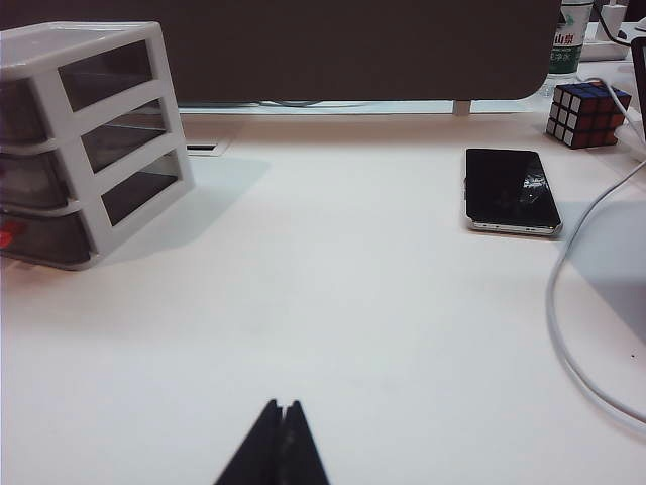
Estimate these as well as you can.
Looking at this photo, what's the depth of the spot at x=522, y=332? 29.7 centimeters
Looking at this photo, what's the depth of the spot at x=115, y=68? 37.6 centimeters
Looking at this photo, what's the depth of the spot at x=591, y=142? 52.8 centimeters
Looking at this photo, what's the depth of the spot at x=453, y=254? 37.1 centimeters
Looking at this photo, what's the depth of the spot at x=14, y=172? 32.7 centimeters
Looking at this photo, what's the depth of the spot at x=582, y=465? 22.3 centimeters
